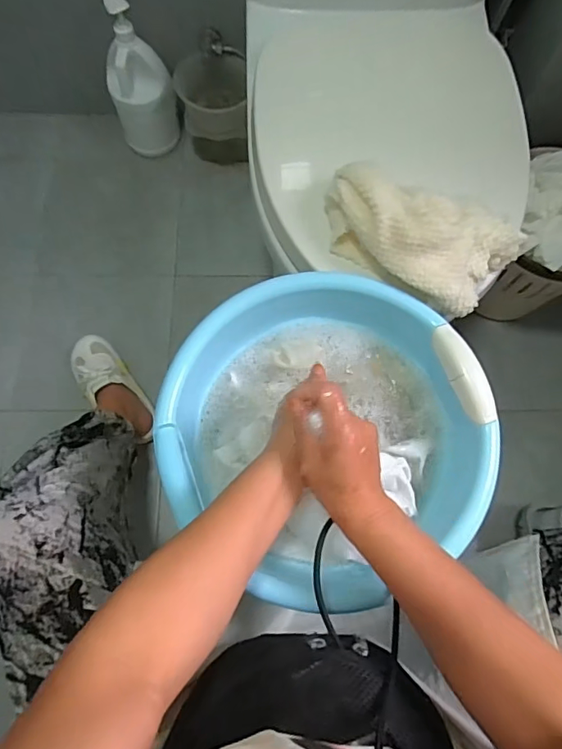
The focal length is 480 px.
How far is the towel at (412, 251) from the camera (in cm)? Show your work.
Edges: (336, 171), (505, 267)
Real size: about 22.1 cm
Size in pixels = sqrt((505 - 336)^2 + (267 - 171)^2) = 194 px
Depth = focal length * real size / size in pixels = 480 * 22.1 / 194 = 54.7 cm
